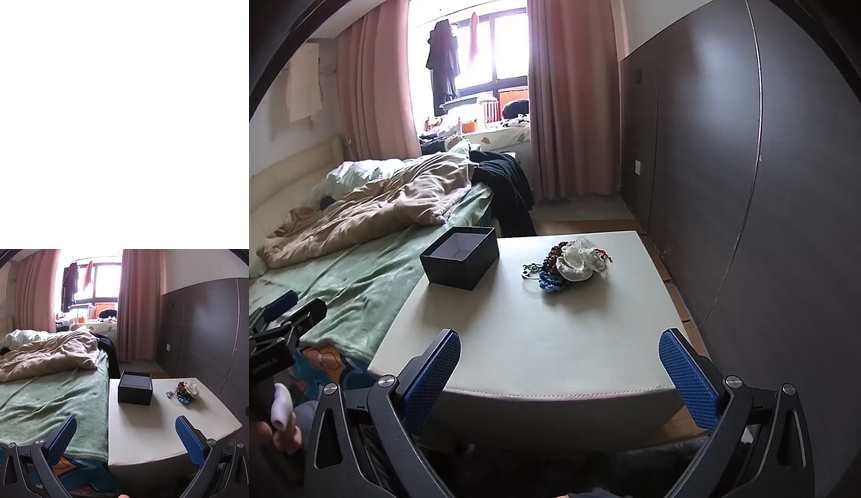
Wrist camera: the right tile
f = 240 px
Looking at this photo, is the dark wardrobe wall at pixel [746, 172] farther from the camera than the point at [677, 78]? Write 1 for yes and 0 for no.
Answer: 0
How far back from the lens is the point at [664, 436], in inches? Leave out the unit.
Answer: 18.4
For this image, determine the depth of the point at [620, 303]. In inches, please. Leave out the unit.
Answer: 13.0
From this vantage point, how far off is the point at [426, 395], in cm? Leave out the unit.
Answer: 6.8
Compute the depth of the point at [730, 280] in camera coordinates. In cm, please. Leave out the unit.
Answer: 58.1
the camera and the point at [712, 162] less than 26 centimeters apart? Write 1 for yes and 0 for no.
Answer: 0
